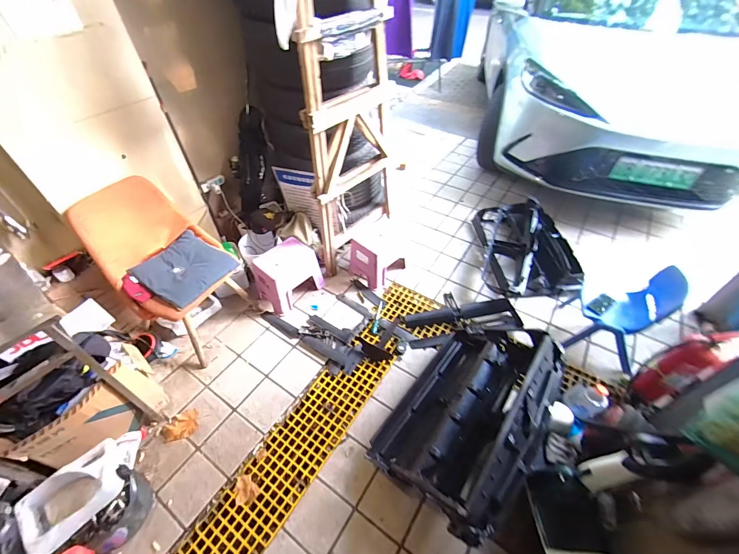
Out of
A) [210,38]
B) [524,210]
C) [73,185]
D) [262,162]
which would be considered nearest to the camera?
[73,185]

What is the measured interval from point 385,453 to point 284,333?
2.806 feet

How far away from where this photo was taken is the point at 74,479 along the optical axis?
126.7 cm

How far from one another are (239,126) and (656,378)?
268.7cm

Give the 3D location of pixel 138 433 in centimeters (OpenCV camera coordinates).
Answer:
(-109.6, 74.2, 155.2)

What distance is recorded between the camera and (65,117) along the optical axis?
1330 millimetres

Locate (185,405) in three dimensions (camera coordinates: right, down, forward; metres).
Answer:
(-0.919, 0.642, 1.640)

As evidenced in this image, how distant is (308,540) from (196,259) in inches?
53.85

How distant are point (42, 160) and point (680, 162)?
134.26 inches

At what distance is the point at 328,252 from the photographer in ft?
6.862

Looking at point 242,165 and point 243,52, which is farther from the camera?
point 242,165

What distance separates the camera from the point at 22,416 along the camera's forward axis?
1133 mm

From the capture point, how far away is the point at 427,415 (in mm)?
1457

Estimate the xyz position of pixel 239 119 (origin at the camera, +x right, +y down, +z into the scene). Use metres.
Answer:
(-0.815, -0.986, 2.057)

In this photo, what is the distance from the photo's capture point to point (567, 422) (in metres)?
1.292

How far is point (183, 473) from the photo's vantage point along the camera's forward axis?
1.427 metres

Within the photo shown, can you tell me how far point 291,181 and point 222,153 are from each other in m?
0.483

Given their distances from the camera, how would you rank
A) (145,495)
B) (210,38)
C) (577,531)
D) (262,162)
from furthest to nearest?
(262,162), (210,38), (145,495), (577,531)

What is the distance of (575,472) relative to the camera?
1.117 meters

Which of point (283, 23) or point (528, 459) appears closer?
point (528, 459)

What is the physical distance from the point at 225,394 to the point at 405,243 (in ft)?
4.834

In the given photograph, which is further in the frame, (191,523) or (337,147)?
(337,147)

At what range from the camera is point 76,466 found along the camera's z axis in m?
1.239
